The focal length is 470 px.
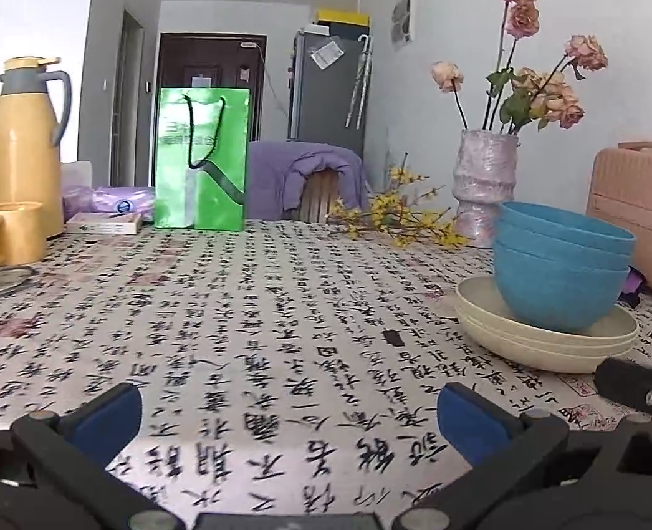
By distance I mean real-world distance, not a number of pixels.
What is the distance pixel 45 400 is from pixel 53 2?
3.214 m

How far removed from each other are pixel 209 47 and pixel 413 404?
5.195 metres

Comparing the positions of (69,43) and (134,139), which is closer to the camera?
(69,43)

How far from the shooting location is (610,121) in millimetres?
947

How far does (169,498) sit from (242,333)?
0.189 metres

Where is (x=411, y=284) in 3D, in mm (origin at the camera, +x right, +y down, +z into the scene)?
(115, 25, 619)

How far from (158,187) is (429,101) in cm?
171.1

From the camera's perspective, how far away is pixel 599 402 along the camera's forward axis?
0.318m

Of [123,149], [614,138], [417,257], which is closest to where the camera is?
[417,257]

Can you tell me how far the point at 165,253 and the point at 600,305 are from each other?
22.22 inches

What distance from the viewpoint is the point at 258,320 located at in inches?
17.30

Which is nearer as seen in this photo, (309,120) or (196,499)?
(196,499)

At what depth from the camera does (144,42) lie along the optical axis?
4.082 m

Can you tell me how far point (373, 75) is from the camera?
10.462 feet

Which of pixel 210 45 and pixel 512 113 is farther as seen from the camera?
pixel 210 45

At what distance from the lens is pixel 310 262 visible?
68.3 cm

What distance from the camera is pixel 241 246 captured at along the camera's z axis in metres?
0.747

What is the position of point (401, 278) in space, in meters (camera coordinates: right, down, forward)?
(0.105, 0.018, 0.643)

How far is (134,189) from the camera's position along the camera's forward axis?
34.16 inches

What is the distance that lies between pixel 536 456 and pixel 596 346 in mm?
321

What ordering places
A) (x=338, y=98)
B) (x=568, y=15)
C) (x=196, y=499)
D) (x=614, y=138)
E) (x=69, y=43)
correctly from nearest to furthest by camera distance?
(x=196, y=499) → (x=614, y=138) → (x=568, y=15) → (x=69, y=43) → (x=338, y=98)

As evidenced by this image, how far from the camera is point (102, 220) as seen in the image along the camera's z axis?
77.3 centimetres

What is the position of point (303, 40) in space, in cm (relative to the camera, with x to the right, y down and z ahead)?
(-14.5, -165.9, 316.3)
